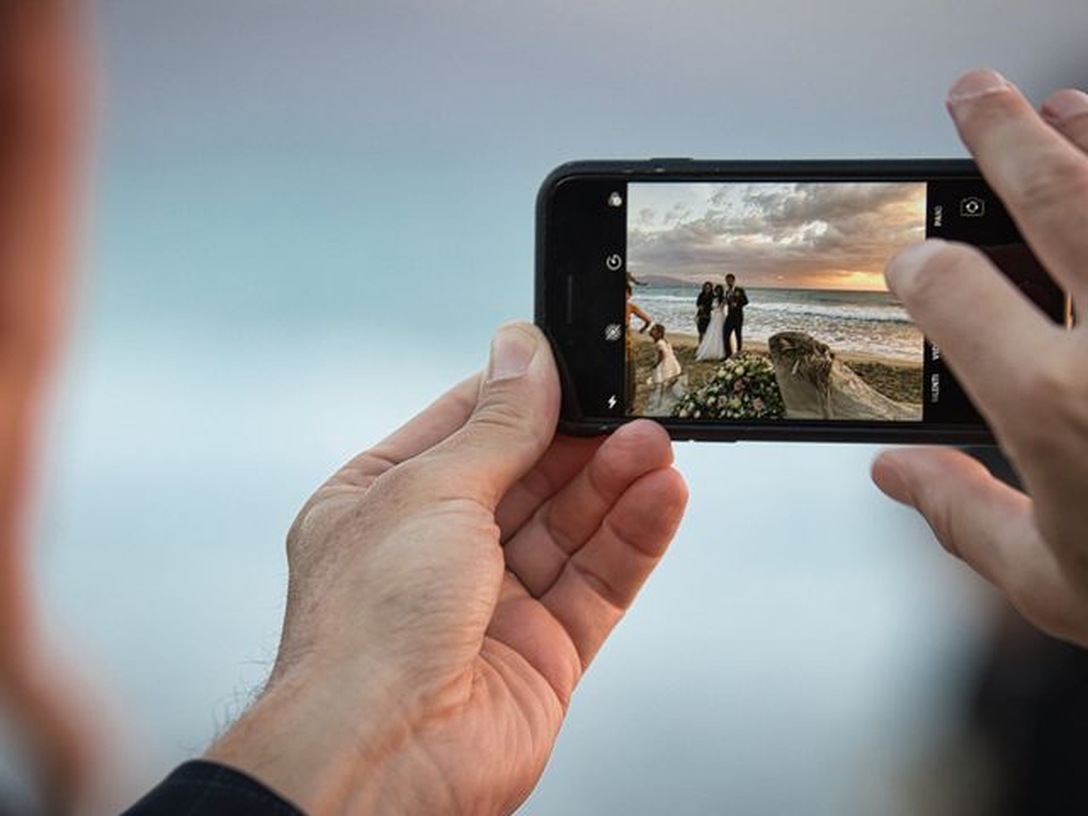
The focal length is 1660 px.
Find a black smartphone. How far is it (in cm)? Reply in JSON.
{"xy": [760, 296], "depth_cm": 43.7}
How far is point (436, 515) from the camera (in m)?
0.410
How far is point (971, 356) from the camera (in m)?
0.343
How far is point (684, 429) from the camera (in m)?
0.440
